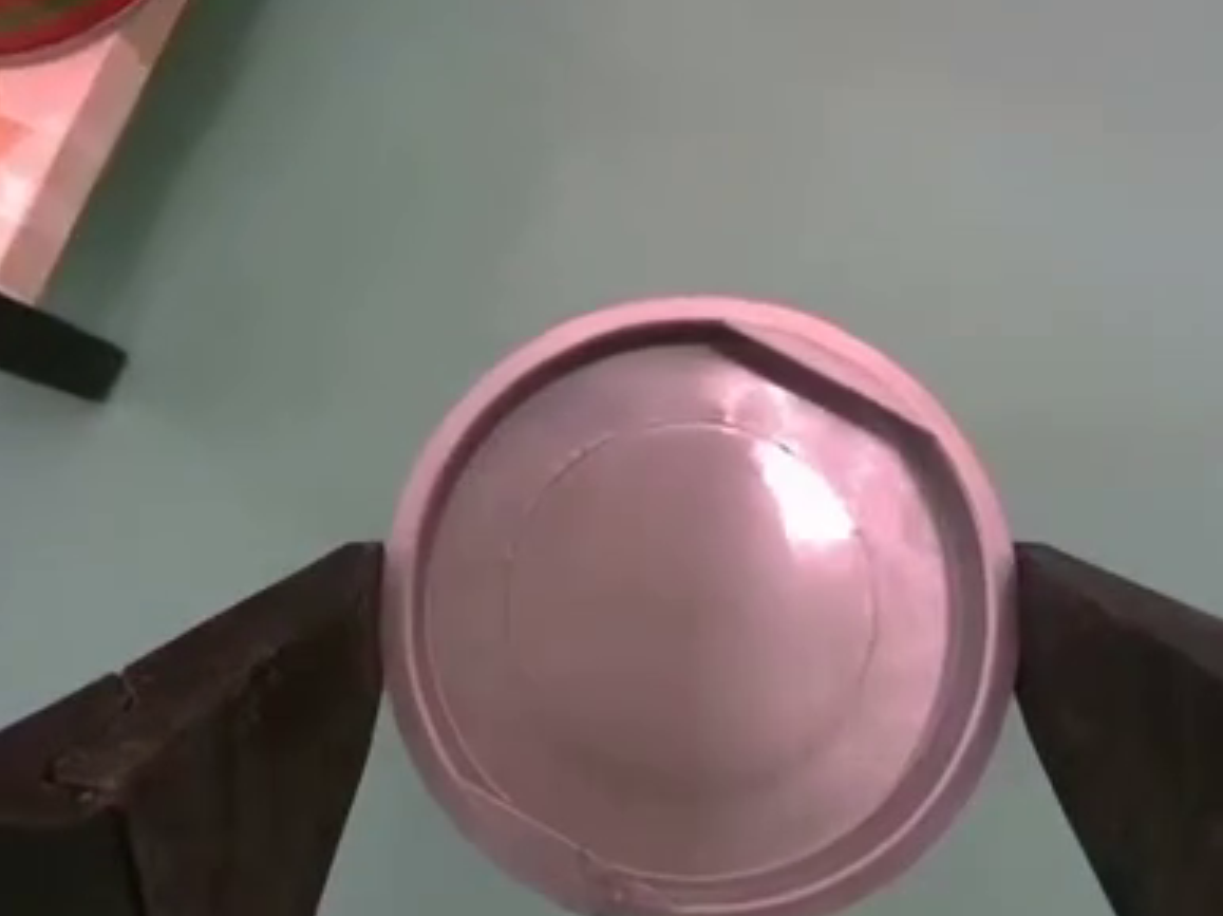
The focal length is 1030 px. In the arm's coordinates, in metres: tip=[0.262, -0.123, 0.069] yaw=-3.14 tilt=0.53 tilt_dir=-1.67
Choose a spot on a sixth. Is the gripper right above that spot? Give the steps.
Sixth: at (689, 616)
Spot straight below the gripper: (699, 587)
Error right in the picture ~ -0.003 m
Error up in the picture ~ -0.003 m
Picture right, in the arm's axes = (cos(yaw), sin(yaw)) = (cos(-3.14), sin(-3.14)) = (-1.000, -0.002)
Picture up, in the arm's axes = (-sin(yaw), cos(yaw)) = (0.002, -1.000)
Move = error right * picture right + error up * picture up = -0.003 * (-1.000, -0.002) + (-0.003) * (0.002, -1.000) = (0.003, 0.003) m
New position = tip + move = (0.262, -0.123) + (0.003, 0.003) = (0.265, -0.120) m
Length of the move = sqrt(0.003**2 + 0.003**2) = 0.004 m
Lined up (within 0.02 m)? 0.004 < 0.02, so yes
